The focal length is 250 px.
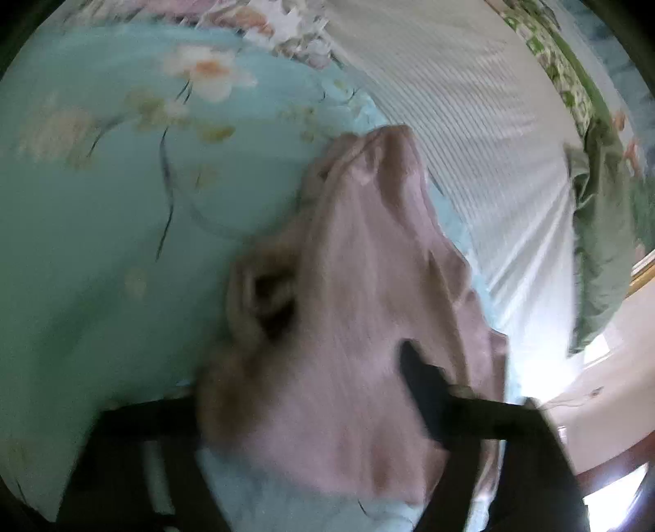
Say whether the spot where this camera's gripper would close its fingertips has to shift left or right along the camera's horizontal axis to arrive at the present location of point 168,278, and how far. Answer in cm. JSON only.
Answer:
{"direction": "left", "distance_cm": 7.1}

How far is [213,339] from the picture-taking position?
4.20 inches

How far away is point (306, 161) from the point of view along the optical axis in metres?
0.206

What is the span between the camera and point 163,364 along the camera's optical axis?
0.086 metres

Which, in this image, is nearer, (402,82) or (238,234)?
(238,234)

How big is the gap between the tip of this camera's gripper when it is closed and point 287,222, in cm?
8.0

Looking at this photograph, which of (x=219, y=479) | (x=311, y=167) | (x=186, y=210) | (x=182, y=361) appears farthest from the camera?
(x=311, y=167)

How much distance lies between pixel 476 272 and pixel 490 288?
0.066 m

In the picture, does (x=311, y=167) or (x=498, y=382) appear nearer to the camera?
(x=311, y=167)

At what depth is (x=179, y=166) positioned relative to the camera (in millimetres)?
124

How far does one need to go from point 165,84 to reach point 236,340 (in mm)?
202

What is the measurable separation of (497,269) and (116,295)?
1.763ft

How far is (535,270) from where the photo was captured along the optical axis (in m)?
0.374

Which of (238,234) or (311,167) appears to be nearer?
(238,234)

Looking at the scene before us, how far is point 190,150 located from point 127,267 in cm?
8.9

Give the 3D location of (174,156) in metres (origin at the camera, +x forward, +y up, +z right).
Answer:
(0.123, 0.071, -0.091)

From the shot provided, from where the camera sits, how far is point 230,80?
0.586 ft

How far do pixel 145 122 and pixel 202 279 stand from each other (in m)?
0.116

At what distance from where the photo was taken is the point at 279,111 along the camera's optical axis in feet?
0.679

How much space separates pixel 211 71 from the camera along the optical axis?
0.165 meters

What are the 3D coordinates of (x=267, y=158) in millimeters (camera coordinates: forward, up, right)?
(178, 88, -43)

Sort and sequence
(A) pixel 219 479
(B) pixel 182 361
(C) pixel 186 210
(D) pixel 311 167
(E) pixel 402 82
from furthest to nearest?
1. (E) pixel 402 82
2. (D) pixel 311 167
3. (C) pixel 186 210
4. (B) pixel 182 361
5. (A) pixel 219 479

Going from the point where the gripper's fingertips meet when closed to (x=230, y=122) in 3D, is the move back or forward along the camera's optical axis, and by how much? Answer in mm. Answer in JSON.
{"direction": "forward", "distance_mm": 34}

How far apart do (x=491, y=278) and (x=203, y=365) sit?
0.505m

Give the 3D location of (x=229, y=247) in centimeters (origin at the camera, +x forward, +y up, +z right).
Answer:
(13.1, 1.4, -5.1)

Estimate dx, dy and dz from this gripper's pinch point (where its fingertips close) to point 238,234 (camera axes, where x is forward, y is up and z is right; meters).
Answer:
(0.008, 0.057, -0.048)

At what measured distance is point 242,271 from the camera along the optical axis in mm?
127
